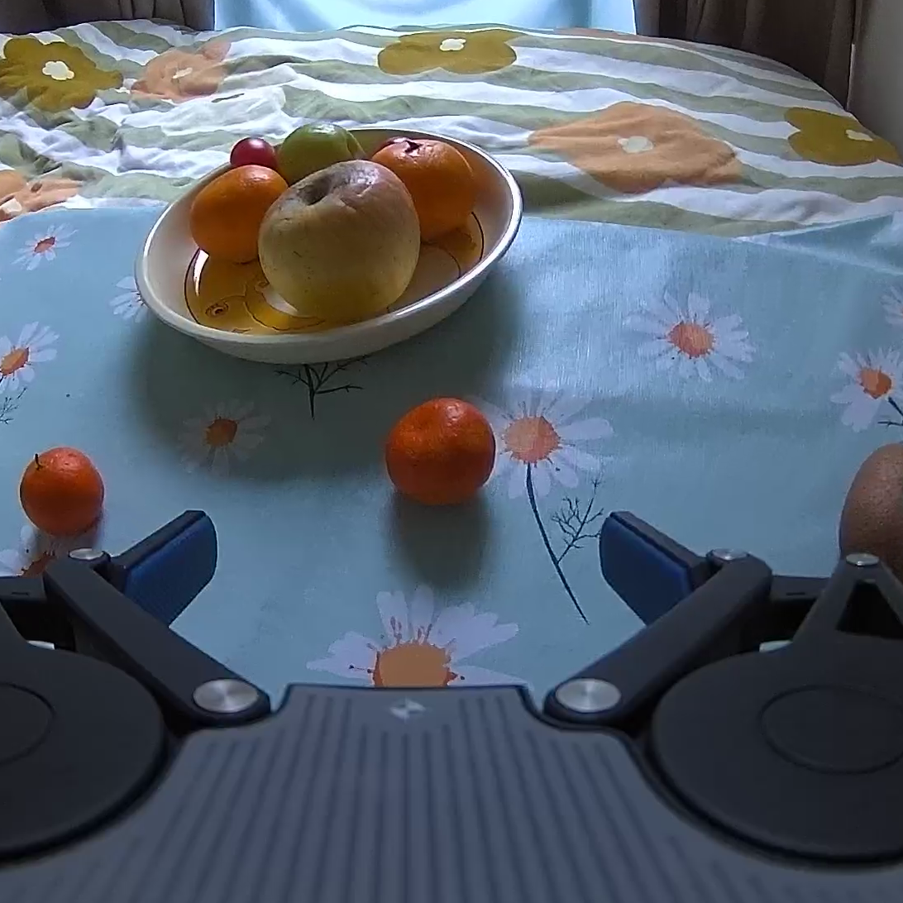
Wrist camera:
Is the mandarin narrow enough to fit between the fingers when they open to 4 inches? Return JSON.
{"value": true}

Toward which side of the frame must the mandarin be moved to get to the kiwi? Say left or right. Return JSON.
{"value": "right"}

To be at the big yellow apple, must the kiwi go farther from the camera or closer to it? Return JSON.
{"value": "farther"}

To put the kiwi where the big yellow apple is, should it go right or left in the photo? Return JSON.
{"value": "left"}

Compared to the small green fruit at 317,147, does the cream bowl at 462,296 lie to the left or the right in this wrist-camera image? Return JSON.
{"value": "right"}

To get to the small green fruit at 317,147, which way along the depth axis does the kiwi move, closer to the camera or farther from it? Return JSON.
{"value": "farther"}

